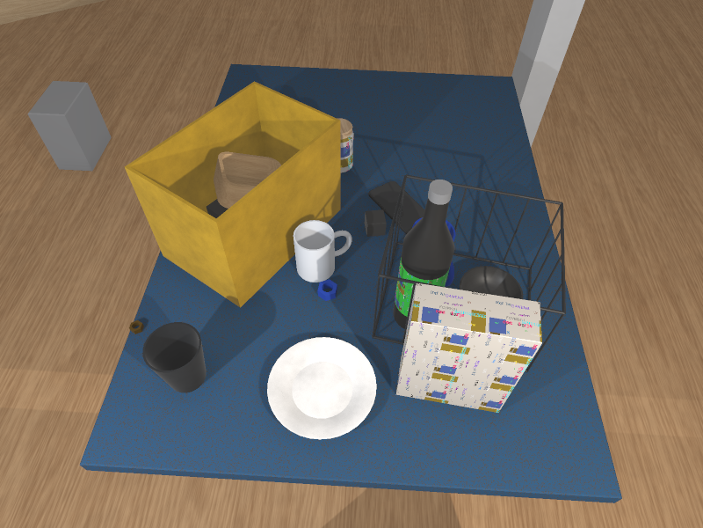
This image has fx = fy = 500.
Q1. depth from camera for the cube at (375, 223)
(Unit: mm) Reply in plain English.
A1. Around 974 mm.

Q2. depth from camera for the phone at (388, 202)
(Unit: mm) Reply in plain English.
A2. Around 1049 mm.

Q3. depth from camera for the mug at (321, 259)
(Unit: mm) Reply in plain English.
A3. Around 879 mm.

